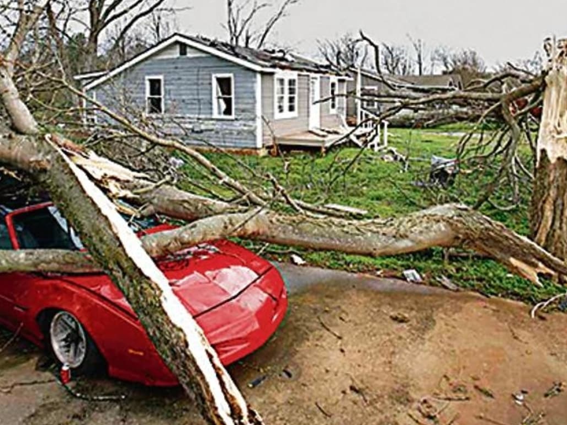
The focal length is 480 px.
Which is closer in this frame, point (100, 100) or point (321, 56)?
point (100, 100)

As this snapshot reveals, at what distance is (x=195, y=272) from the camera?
3.59 m

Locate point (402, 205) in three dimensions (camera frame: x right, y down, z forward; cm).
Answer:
(201, -12, 857)

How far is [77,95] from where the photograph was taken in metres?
4.91

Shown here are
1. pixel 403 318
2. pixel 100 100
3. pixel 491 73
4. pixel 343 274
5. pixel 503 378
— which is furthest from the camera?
pixel 100 100

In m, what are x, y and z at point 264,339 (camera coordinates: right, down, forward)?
(-0.14, 0.92, 3.47)

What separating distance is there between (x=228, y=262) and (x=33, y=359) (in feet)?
5.58

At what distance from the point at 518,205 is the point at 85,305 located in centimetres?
703

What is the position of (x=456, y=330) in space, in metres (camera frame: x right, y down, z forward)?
(1.43, 0.99, 4.19)

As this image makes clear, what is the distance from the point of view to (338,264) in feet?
19.0

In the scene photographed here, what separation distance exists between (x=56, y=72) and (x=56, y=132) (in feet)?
10.0

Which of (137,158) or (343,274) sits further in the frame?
(137,158)

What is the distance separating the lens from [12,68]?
4352 millimetres

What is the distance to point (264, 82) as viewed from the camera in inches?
591

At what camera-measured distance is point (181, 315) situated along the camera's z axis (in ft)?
8.20

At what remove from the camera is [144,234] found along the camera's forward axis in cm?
397

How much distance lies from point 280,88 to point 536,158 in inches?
452

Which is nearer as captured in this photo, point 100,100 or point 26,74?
point 26,74

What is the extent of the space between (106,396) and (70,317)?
625mm

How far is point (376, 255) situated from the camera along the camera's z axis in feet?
15.0

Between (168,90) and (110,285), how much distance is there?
1353 cm

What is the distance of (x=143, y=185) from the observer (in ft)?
13.9

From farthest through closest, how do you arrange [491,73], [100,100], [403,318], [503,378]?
[100,100] > [491,73] > [403,318] > [503,378]
